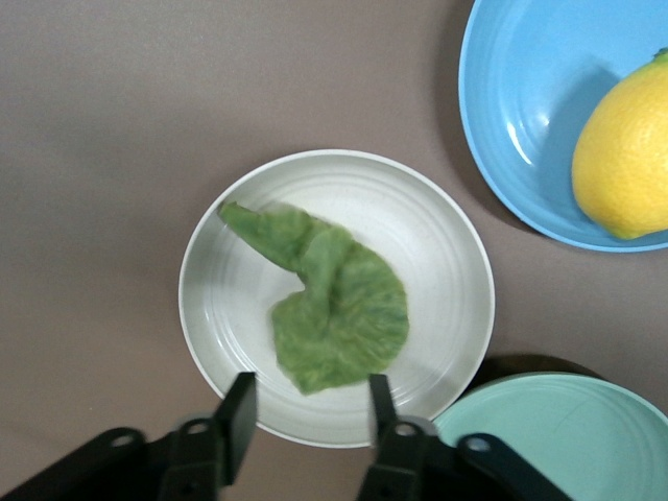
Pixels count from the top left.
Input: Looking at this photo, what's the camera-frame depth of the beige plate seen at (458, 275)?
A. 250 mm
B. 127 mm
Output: A
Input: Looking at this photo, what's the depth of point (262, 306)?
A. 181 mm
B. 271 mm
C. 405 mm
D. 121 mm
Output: B
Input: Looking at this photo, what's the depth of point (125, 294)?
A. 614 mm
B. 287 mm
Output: B
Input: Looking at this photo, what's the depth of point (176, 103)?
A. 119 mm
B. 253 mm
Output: B
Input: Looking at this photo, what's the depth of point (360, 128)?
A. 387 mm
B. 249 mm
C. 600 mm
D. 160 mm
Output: B
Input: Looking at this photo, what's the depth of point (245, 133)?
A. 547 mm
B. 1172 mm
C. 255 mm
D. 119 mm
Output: C
